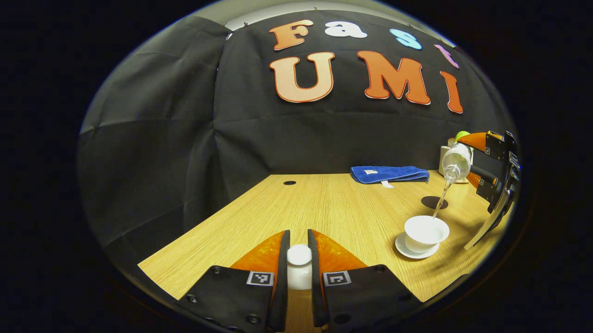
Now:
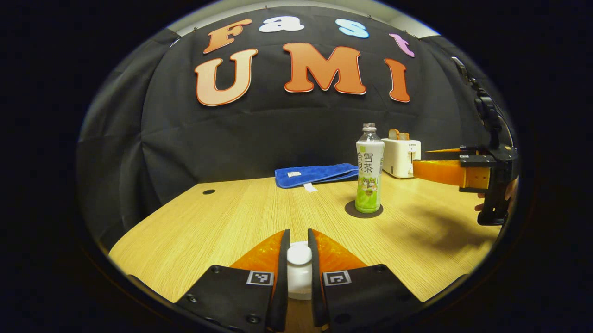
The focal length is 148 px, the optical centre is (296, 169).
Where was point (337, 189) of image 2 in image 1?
[409, 188]
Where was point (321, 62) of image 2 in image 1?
[392, 72]
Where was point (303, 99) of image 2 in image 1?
[380, 105]
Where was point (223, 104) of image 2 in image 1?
[307, 102]
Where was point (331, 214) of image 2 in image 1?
[412, 206]
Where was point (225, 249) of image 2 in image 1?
[340, 233]
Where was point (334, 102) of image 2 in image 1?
[405, 109]
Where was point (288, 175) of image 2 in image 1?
[365, 172]
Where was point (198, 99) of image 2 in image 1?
[278, 94]
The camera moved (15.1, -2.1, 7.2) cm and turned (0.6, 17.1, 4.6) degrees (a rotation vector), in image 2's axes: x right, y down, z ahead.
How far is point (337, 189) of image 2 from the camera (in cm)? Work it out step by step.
Same point in image 1: (409, 188)
Lens distortion: too large to triangulate
Depth ≈ 47.1 cm
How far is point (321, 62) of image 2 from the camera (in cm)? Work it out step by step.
Same point in image 1: (392, 72)
Lens distortion: too large to triangulate
Depth ≈ 46.9 cm
